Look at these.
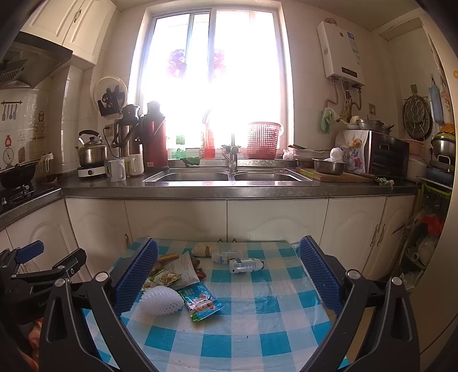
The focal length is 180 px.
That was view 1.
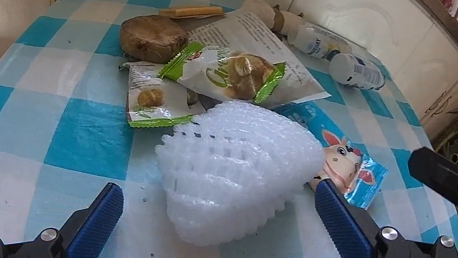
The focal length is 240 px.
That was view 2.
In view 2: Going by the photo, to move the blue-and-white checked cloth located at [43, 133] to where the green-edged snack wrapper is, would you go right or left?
right
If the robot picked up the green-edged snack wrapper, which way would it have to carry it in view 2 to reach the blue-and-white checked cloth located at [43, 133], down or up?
down
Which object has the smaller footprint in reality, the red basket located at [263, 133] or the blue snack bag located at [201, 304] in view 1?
blue snack bag
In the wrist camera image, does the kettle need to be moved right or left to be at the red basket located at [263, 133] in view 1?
right
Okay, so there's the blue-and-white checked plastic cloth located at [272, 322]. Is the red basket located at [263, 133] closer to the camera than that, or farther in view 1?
farther
